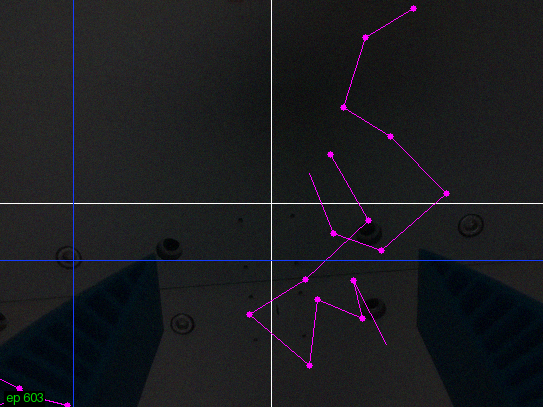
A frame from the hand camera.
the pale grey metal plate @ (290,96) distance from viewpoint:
424 millimeters
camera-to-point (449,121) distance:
430 millimeters
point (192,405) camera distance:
510 millimeters
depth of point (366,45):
412 millimeters
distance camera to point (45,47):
414 millimeters
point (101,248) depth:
463 millimeters
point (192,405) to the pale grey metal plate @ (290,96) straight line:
254 millimeters
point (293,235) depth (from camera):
460 millimeters
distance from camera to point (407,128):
432 millimeters
